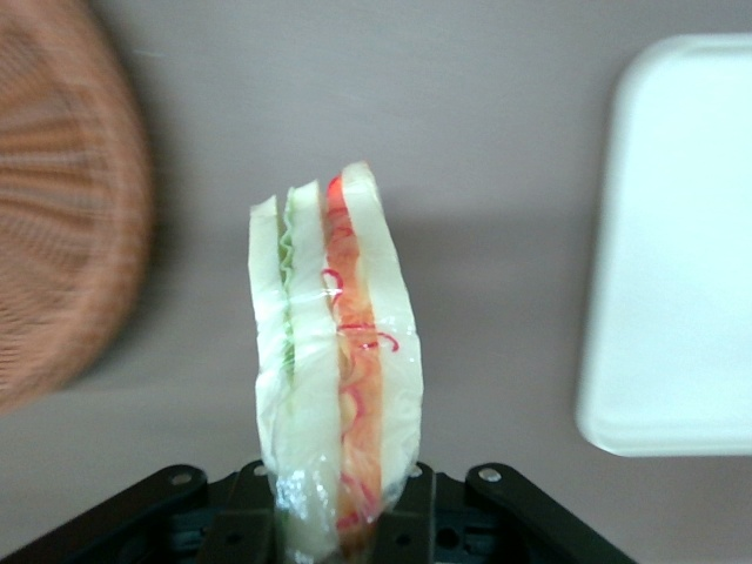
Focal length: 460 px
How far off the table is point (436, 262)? Its height is 0.0 inches.
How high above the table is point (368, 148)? Its height is 0.0 inches.
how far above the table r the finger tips The tips are 5.6 inches up.
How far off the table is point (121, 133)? It's 1.9 inches up.
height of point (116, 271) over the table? Its height is 2.0 inches.
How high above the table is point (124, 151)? Its height is 1.9 inches.
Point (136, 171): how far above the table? It's 1.9 inches up.
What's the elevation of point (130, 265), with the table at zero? Its height is 2.0 inches.
